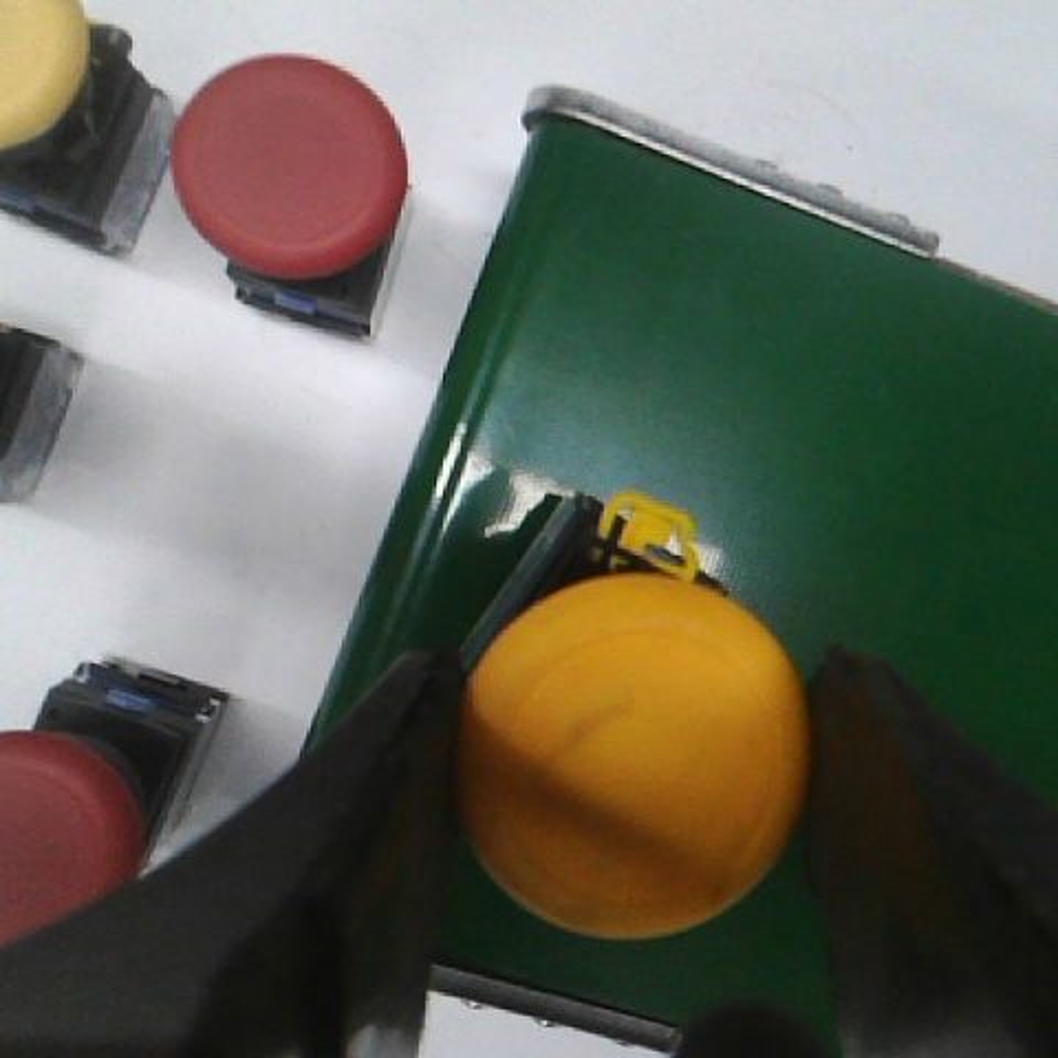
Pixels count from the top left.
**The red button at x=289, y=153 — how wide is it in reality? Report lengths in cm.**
roughly 3.7 centimeters

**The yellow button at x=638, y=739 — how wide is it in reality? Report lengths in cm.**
roughly 4.0 centimeters

